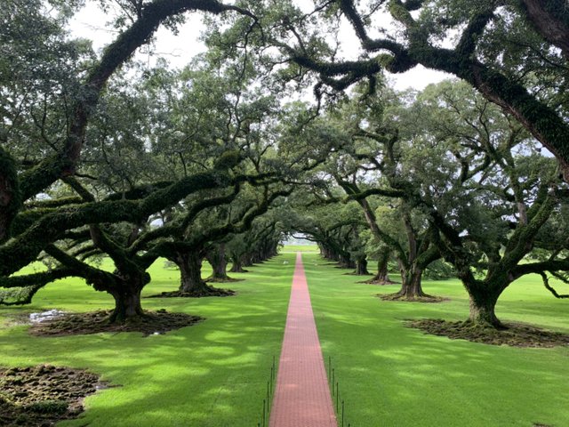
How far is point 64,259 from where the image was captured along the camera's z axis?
14.1 meters

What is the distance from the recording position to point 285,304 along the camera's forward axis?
2142 centimetres

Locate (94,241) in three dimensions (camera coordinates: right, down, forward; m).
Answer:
(-6.66, 0.98, 14.32)

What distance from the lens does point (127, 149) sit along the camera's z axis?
1135 centimetres

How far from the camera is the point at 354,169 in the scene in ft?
79.9

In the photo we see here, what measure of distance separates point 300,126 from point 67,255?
972 centimetres

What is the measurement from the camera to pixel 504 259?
14727 mm

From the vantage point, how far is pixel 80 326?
15188 millimetres

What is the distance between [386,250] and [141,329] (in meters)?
24.8

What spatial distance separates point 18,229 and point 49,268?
28.5ft

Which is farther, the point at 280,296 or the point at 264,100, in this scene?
the point at 280,296

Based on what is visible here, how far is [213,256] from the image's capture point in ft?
119

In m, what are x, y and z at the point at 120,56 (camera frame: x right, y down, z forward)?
(-3.79, -3.62, 9.43)

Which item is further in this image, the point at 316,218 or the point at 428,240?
the point at 316,218

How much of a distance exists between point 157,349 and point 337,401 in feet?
21.0

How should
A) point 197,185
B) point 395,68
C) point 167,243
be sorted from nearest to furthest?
1. point 395,68
2. point 197,185
3. point 167,243

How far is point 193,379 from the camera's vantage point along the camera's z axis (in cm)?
884

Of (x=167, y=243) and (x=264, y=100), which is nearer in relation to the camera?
(x=264, y=100)

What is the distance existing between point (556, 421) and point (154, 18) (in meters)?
11.6

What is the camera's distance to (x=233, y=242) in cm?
3662

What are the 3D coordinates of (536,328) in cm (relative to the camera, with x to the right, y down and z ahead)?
(978, 447, 1584)

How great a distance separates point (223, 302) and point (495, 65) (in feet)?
59.3

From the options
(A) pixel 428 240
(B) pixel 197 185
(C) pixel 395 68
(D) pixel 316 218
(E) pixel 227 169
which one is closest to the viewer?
(C) pixel 395 68
